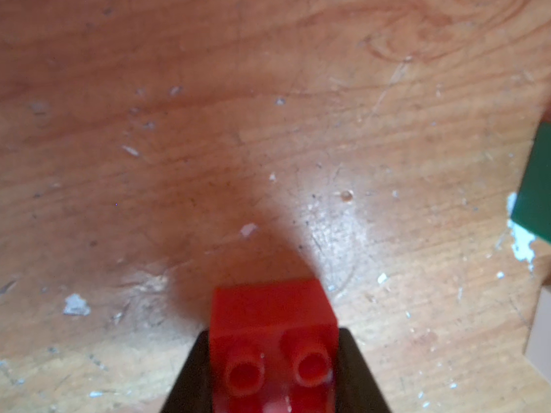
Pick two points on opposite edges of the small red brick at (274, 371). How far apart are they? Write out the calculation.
Physical size ≈ 3.0 cm
Opposite edges: (212, 371), (333, 371)
Size in the image = 333 - 212 = 121 px
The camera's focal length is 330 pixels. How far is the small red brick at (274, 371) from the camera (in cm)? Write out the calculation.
Depth = focal length × physical size / size in the image = 330 × 3.0 / 121 = 8.2 cm
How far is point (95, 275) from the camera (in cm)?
8.7
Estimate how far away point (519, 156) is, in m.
0.101
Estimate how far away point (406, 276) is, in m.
0.107
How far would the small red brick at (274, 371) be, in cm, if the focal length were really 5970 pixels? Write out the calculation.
Depth = focal length × physical size / size in the image = 5970 × 3.0 / 121 = 148.0 cm
